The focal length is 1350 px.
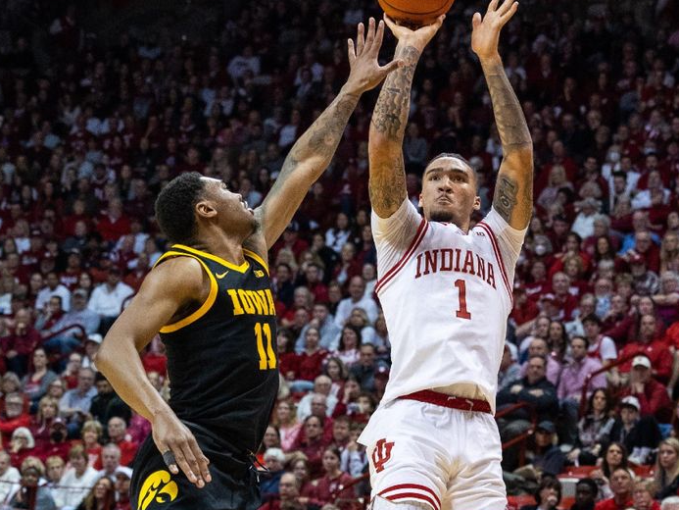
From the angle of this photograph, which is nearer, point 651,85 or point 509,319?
point 509,319

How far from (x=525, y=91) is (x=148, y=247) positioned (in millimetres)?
5895

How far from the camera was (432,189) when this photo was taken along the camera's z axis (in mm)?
6292

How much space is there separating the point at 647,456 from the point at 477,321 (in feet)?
21.8

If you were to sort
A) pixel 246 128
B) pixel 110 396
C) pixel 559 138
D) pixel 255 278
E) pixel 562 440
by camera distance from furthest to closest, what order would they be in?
pixel 246 128, pixel 559 138, pixel 110 396, pixel 562 440, pixel 255 278

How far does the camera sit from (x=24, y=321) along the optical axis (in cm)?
1826

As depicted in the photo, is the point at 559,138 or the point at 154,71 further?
the point at 154,71

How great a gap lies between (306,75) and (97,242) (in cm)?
471

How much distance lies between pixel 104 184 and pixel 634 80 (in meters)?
8.51

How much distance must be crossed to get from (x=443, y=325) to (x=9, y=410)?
11.2 metres

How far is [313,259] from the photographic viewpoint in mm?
17612

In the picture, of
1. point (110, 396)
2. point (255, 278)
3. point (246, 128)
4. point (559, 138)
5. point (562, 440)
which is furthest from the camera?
point (246, 128)

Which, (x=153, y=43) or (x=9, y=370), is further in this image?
(x=153, y=43)

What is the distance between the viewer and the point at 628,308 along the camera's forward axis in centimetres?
1429

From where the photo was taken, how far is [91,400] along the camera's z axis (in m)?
15.9

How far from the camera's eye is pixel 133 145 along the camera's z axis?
74.4ft

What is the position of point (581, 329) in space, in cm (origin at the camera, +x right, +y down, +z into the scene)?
(257, 79, 1428)

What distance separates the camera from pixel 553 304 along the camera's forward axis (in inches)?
581

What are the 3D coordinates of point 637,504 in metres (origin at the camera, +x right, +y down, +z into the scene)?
(2.37, 1.99, 10.70)

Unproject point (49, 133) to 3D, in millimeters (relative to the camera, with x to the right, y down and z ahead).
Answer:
(-5027, -2097, 23388)

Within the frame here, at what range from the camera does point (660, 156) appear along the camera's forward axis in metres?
17.2

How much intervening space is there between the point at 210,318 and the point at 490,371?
1319mm

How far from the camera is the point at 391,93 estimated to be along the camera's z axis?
6132mm
